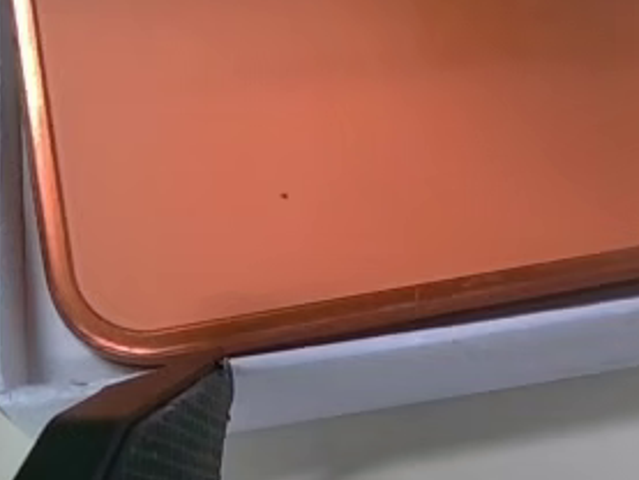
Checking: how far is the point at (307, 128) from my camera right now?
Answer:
4.5 inches
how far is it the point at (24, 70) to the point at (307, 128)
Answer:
1.4 inches
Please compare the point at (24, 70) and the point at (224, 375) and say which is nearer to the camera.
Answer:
The point at (224, 375)
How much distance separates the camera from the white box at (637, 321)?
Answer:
4.4 inches
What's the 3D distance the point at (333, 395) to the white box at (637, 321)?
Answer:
1.6 inches
